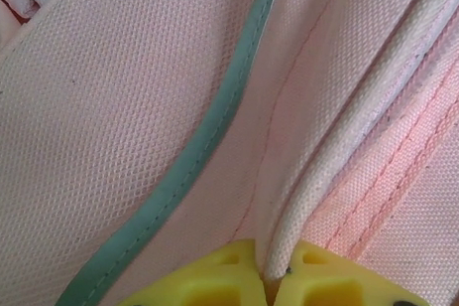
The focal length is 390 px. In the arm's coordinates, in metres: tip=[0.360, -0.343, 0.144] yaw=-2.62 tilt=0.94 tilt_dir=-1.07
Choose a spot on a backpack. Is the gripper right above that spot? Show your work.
Backpack: at (141, 129)
Spot straight below the gripper: (269, 260)
Gap right in the image: about -0.037 m
Gap up in the image: about 0.038 m
Image right, in the arm's axes = (cos(yaw), sin(yaw)) = (cos(-2.62), sin(-2.62)) = (-0.867, -0.498)
Image up, in the arm's axes = (-sin(yaw), cos(yaw)) = (0.498, -0.867)
Move = gap right * image right + gap up * image up = -0.037 * (-0.867, -0.498) + 0.038 * (0.498, -0.867) = (0.051, -0.015) m
New position = tip + move = (0.360, -0.343) + (0.051, -0.015) = (0.411, -0.358) m
Distance to move = sqrt(0.051^2 + (-0.015)^2) = 0.053 m
Lined up (within 0.02 m)? 0.053 >= 0.02, so no
